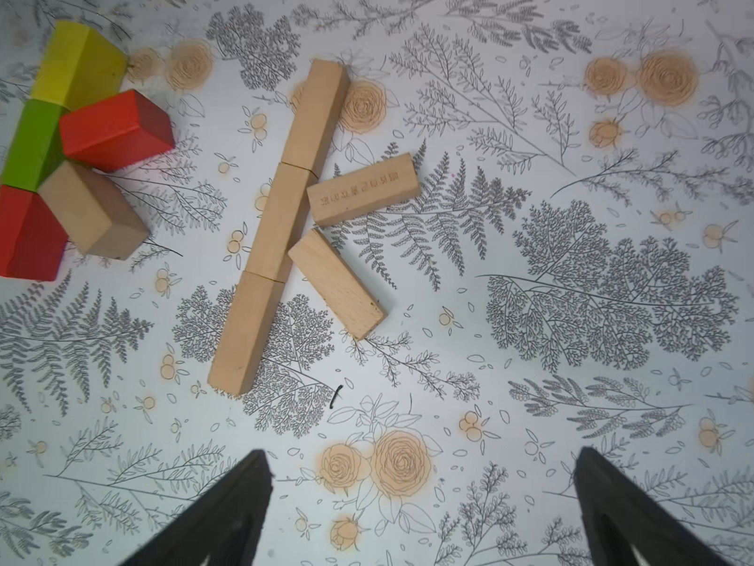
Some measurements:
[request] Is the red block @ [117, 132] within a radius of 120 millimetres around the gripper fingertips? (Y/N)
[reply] N
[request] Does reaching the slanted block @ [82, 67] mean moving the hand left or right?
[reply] left
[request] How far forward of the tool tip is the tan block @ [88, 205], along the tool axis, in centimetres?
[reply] 15.2 centimetres
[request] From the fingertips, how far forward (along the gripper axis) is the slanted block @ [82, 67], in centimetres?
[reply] 21.1 centimetres
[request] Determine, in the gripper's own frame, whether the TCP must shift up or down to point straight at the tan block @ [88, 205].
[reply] up
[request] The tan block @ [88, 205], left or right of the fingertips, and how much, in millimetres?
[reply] left by 228 millimetres
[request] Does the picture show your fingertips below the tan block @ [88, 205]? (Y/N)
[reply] Y
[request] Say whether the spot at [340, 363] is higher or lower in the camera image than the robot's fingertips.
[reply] higher
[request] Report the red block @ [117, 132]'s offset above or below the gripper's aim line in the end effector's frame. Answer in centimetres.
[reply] up by 7.8 centimetres
